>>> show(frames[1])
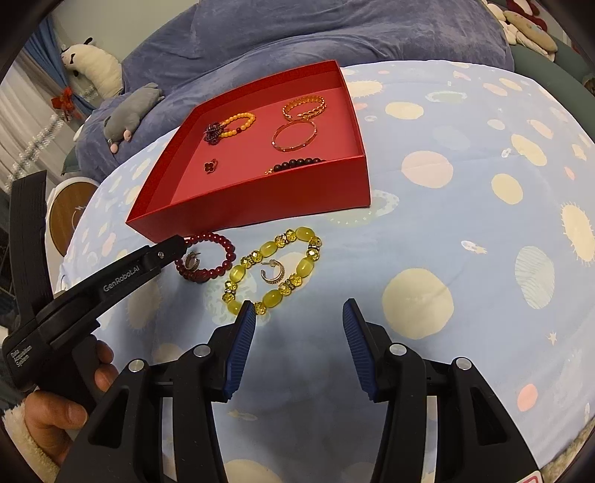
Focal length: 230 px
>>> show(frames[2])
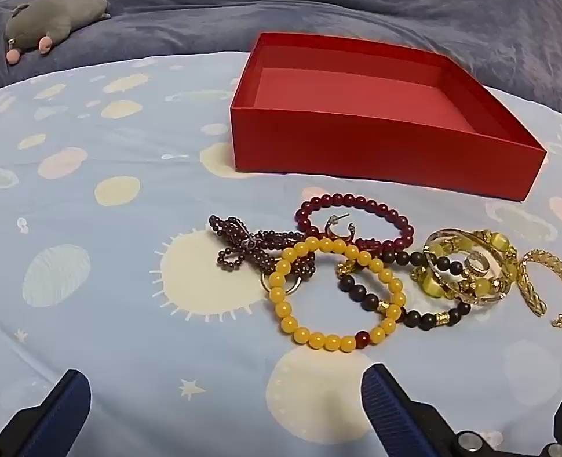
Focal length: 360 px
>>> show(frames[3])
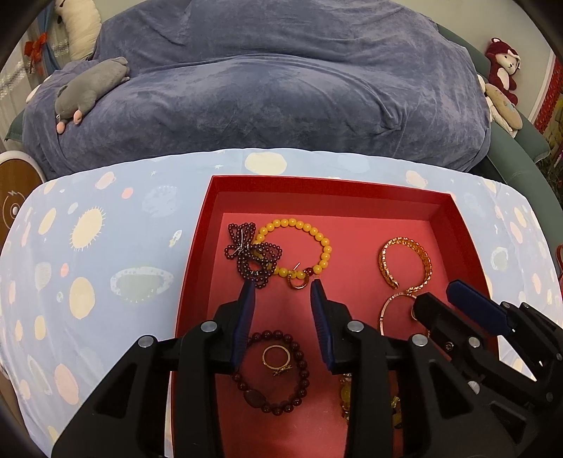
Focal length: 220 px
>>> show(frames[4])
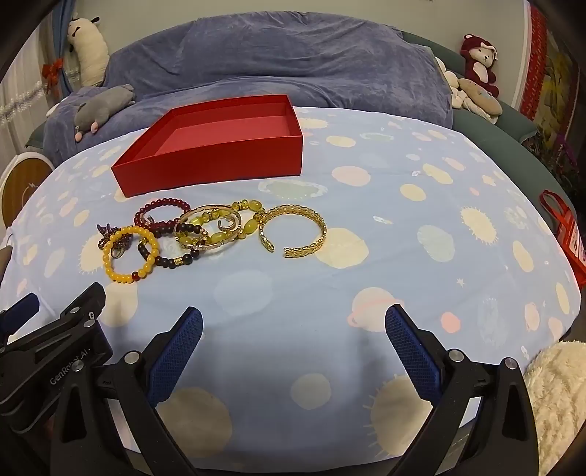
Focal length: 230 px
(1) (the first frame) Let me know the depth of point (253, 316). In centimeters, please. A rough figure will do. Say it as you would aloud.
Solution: Eleven centimetres
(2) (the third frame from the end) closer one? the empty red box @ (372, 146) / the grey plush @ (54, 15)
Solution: The empty red box
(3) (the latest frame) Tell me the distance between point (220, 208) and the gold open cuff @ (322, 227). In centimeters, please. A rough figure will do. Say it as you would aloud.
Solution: Ten centimetres
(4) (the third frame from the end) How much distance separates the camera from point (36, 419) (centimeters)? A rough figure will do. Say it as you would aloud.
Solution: Seven centimetres
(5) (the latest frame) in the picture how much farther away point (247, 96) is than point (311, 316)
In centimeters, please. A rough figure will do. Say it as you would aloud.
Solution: Twenty-one centimetres
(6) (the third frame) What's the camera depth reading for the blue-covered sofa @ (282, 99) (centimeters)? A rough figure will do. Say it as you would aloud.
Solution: Fifty-six centimetres
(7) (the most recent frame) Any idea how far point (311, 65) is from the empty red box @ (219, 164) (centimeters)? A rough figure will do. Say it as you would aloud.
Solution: One hundred sixteen centimetres
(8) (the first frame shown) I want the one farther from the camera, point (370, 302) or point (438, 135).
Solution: Point (438, 135)
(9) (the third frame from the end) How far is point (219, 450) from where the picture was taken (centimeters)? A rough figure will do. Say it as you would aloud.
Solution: Twelve centimetres
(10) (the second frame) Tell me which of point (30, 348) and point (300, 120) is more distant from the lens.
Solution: Point (300, 120)
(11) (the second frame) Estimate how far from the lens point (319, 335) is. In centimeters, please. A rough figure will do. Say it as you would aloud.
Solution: Sixteen centimetres
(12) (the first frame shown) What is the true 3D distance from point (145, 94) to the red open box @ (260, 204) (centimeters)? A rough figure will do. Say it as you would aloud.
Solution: One hundred thirty-three centimetres
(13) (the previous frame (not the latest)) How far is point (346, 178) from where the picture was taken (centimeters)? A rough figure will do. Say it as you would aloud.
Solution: Twenty-five centimetres
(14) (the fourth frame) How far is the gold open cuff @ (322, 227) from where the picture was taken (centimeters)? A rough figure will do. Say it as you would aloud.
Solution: Twenty centimetres
